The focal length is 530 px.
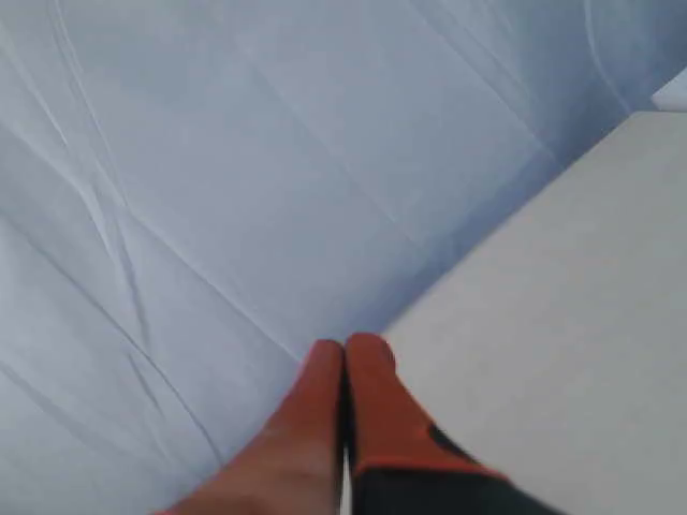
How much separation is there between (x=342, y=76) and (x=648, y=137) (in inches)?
14.13

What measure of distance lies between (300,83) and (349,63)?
0.06 meters

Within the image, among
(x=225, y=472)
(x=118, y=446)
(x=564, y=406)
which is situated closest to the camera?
(x=225, y=472)

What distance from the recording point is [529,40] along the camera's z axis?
65.8 cm

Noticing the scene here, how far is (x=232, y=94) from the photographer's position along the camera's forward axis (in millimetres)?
627

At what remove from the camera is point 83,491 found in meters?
0.77

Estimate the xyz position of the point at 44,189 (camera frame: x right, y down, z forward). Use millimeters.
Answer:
(-353, -54, 633)

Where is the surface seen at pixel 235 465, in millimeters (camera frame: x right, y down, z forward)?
(-14, 31, 72)

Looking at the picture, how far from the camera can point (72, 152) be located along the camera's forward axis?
624mm

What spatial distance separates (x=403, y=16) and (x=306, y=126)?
0.17m

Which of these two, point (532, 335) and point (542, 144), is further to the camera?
point (542, 144)

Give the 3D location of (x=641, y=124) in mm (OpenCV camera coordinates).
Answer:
(362, -133, 647)

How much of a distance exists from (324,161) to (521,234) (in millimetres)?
263

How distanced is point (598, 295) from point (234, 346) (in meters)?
0.46

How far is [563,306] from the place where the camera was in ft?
1.63

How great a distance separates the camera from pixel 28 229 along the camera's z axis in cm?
64.5

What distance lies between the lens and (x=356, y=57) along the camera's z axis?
63.4 cm

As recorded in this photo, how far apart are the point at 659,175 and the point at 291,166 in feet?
1.32

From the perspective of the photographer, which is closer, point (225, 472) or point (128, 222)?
point (225, 472)

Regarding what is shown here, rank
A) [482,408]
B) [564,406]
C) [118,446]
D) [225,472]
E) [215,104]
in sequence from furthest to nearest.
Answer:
[118,446]
[215,104]
[482,408]
[564,406]
[225,472]

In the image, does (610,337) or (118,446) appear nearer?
(610,337)

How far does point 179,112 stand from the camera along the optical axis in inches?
24.59

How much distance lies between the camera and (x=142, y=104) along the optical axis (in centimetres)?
61.7
